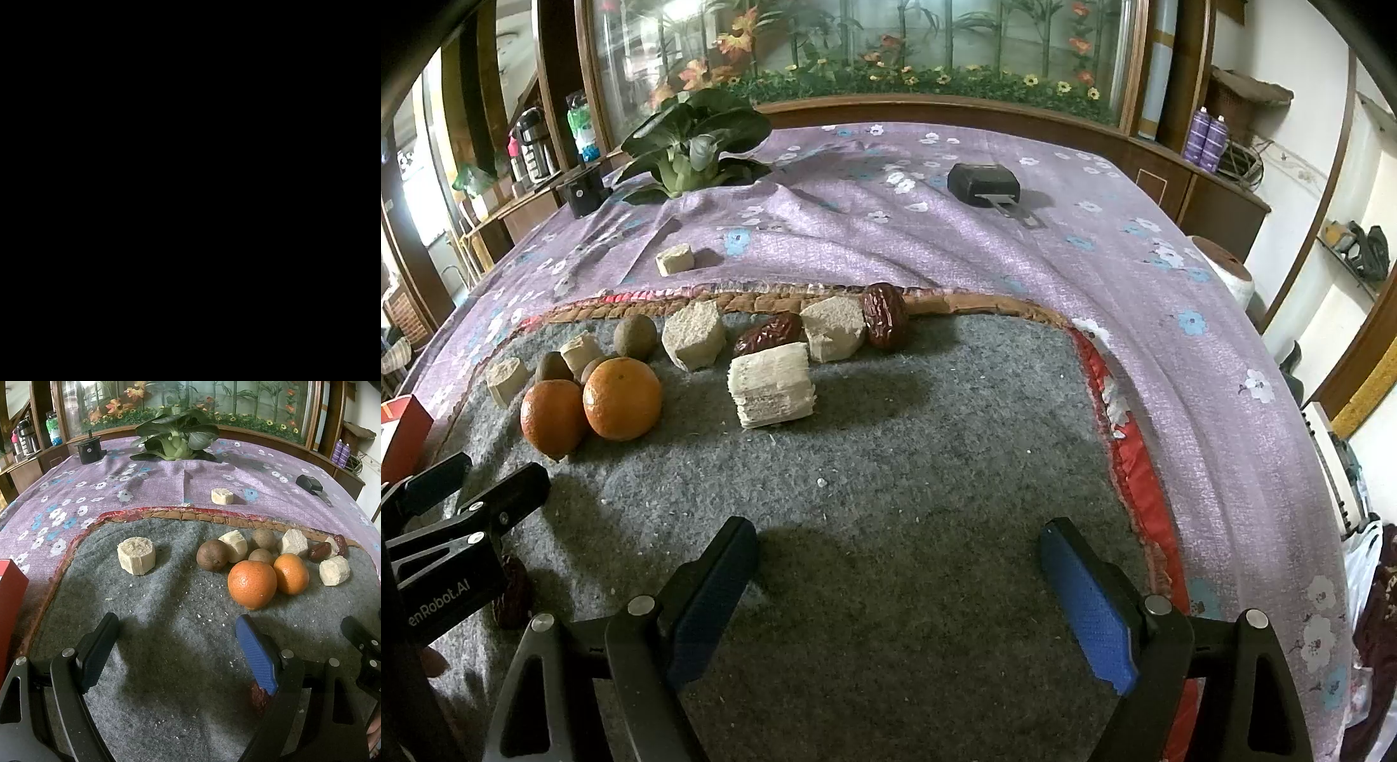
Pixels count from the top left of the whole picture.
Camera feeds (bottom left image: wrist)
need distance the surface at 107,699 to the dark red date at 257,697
approx 8.9cm
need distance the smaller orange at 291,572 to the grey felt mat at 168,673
approx 10.6cm
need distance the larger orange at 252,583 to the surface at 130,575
approx 8.8cm
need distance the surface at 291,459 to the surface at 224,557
approx 51.6cm
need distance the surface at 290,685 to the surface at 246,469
approx 35.3cm
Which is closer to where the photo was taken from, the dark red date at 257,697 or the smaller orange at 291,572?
The dark red date is nearer.
